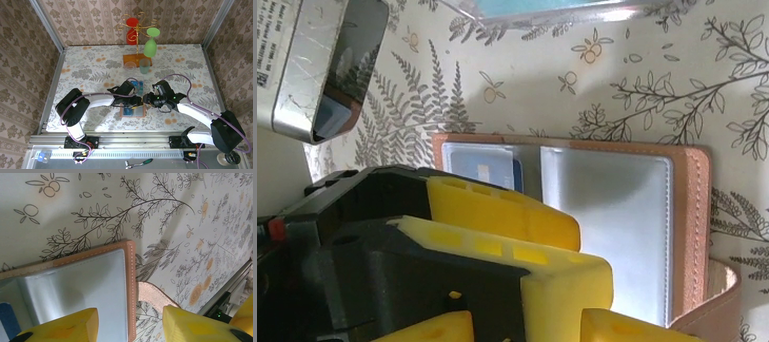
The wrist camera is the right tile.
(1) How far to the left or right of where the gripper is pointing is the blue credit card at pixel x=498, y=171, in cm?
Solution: Left 1.2 centimeters
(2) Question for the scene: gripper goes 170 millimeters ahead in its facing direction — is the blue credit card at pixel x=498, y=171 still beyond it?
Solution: No
